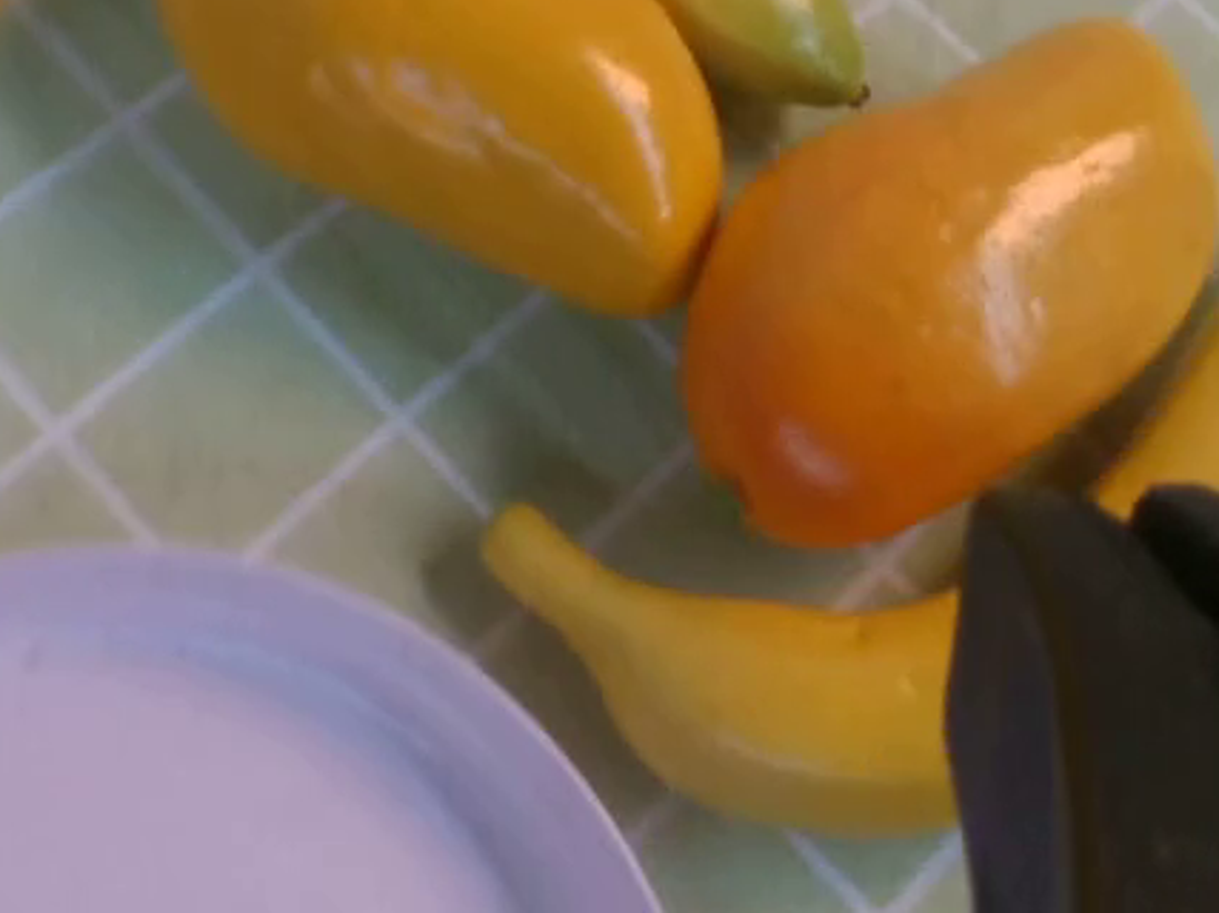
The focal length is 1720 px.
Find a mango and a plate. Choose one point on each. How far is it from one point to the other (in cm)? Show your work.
Mango: pixel (946, 278), depth ≈ 27.6 cm
Plate: pixel (44, 728), depth ≈ 28.7 cm
Gap in the image plane ≈ 16.4 cm
Depth gap = 28.7 - 27.6 = 1.1 cm
Distance = sqrt(gap in the image plane^2 + depth gap^2) = sqrt(16.4^2 + 1.1^2) = 16.4 cm
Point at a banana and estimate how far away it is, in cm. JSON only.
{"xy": [792, 714], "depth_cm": 26.8}
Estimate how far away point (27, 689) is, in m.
0.288
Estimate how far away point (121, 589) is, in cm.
28.7
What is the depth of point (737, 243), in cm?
29.2
